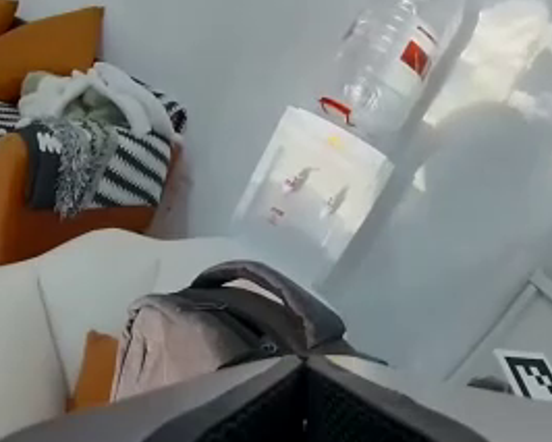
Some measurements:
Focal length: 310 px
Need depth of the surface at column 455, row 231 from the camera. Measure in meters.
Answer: 0.998m
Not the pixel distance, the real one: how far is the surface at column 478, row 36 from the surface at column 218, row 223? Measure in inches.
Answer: 44.5in
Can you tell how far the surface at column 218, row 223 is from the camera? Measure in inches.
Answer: 46.1in
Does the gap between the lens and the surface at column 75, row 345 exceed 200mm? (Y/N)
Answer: Y
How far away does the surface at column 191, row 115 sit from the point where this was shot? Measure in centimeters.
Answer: 109.1cm
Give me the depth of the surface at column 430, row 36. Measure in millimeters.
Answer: 647mm
